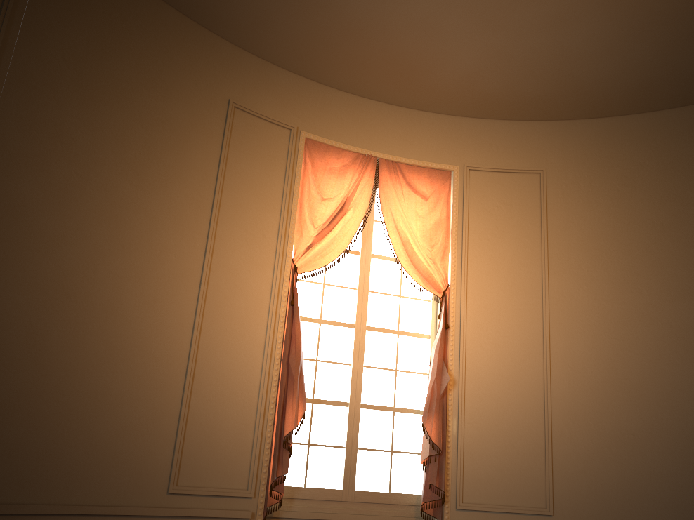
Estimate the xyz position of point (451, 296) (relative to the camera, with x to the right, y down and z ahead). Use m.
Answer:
(0.84, 0.29, 4.97)

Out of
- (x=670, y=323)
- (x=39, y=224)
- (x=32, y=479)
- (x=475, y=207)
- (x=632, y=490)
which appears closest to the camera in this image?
(x=32, y=479)

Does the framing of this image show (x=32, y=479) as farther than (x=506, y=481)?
No

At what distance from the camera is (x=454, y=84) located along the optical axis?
202 inches

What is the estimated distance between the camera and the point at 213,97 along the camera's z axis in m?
4.70

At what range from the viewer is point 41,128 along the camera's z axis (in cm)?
368

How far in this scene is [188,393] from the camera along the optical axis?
4027mm

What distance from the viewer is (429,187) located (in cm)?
531

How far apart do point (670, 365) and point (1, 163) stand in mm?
4553

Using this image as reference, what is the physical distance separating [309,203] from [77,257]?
1.79m

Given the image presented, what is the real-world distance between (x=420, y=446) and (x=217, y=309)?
1903mm

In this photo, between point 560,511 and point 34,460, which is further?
point 560,511

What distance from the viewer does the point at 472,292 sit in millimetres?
4985

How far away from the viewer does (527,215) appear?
5.20 metres

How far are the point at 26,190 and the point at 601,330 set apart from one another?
13.2ft

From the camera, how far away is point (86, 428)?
3588mm

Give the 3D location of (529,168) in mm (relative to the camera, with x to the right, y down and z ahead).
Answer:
(1566, -790, 5323)

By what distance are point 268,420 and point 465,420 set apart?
1.48 metres

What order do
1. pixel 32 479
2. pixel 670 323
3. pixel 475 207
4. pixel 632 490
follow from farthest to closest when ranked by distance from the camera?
pixel 475 207
pixel 670 323
pixel 632 490
pixel 32 479

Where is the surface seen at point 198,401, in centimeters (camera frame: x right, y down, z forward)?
(-97, 93, 407)

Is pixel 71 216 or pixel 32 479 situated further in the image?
pixel 71 216

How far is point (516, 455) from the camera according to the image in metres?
4.53

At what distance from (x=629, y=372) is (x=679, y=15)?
8.34 ft
